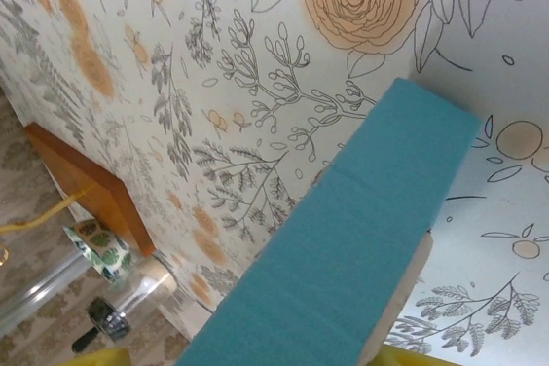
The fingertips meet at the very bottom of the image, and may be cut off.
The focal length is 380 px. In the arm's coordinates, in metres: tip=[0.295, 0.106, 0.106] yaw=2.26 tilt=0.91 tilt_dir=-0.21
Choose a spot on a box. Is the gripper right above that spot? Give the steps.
Box: at (336, 287)
Where the gripper would land: (433, 160)
Offset right in the picture ≈ 0.008 m (measured parallel to the ground, though from here the point appears left of the landing spot)
Offset up in the picture ≈ 0.026 m (measured parallel to the ground, though from here the point appears below the landing spot)
Picture right, in the arm's axes = (cos(yaw), sin(yaw)) = (cos(2.26), sin(2.26)) = (-0.636, 0.772)
Picture up, in the arm's axes = (-sin(yaw), cos(yaw)) = (-0.772, -0.636)
Move = offset right · picture right + offset up · picture up = 0.008 · (-0.636, 0.772) + 0.026 · (-0.772, -0.636) = (-0.025, -0.010) m
Goal = tip + move = (0.295, 0.106) + (-0.025, -0.010) = (0.270, 0.096) m
Distance to move = √((-0.025)² + (-0.010)²) = 0.027 m
Lined up (within 0.02 m)? 0.027 ≥ 0.02, so no
